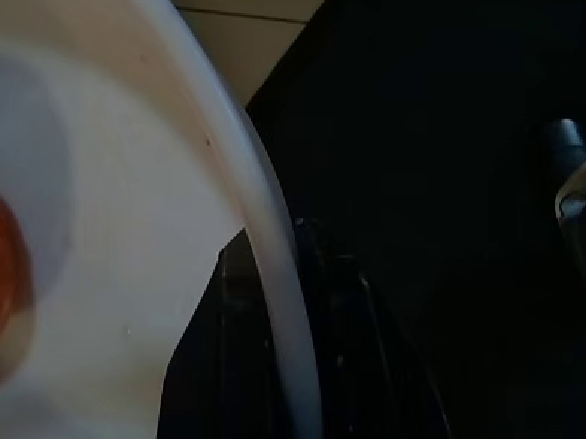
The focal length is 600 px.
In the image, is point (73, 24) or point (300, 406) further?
point (73, 24)

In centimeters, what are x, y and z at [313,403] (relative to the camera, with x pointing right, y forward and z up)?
(0.2, 7.5, -2.2)

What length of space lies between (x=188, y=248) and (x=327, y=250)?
42 mm

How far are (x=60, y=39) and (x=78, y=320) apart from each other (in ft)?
0.209

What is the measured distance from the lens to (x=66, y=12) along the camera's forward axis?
0.350 ft

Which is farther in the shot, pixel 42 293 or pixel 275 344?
pixel 42 293

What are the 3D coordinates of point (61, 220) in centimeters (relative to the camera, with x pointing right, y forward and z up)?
(-5.2, 13.1, 0.0)

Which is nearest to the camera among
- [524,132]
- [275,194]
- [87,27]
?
[275,194]

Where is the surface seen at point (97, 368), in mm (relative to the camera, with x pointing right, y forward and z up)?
(-45, 138, -34)

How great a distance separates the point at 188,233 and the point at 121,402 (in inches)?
1.94

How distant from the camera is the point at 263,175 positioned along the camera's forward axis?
7.3 cm

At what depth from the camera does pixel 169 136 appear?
0.111 m

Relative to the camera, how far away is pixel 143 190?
120 mm

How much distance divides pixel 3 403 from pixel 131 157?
0.077 metres

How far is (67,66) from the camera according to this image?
0.386ft

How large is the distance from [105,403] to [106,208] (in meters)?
0.048

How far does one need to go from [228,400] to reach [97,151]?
2.83 inches

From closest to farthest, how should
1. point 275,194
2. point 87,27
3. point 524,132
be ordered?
1. point 275,194
2. point 87,27
3. point 524,132

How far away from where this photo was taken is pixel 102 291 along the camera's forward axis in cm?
13.2

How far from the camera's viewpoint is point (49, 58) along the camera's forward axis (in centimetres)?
11.8

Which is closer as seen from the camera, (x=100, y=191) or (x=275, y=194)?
(x=275, y=194)

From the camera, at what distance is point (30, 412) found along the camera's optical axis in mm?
147

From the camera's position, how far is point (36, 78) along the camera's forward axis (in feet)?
0.404
